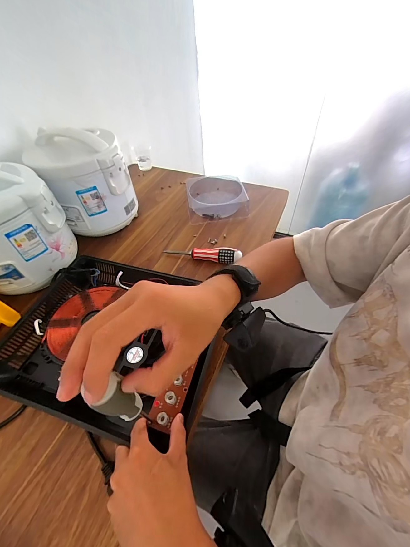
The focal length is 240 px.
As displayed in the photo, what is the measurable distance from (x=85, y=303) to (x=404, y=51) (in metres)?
1.25

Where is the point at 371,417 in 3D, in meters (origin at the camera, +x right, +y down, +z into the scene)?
(0.159, 0.138, 0.225)

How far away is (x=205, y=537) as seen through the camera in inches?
7.63

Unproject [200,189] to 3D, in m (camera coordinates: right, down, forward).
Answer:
(-0.015, -0.269, 0.752)

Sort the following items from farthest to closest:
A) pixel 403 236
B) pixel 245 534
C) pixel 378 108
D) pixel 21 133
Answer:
1. pixel 378 108
2. pixel 21 133
3. pixel 403 236
4. pixel 245 534

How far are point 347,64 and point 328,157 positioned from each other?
479 millimetres

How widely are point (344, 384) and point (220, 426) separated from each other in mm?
344

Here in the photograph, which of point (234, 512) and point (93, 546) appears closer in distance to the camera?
point (234, 512)

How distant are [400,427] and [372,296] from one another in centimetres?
13.3

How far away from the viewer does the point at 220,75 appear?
0.86 metres

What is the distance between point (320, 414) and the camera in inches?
12.22

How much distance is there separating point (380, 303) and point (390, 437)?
0.432ft

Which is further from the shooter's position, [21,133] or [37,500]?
[21,133]

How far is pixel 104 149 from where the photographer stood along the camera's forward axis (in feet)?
1.71

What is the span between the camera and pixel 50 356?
0.37 meters

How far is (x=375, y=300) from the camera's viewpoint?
0.882ft

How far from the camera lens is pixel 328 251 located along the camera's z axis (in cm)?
32.0

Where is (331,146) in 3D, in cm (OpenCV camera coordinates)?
(65.7, -66.0, 122.3)

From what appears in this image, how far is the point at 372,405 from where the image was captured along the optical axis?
239mm

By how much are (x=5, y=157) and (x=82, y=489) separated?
2.400 feet

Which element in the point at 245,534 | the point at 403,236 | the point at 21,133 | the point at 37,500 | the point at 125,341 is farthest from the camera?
the point at 21,133

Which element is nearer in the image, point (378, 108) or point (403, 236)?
point (403, 236)

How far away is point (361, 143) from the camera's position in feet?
4.00
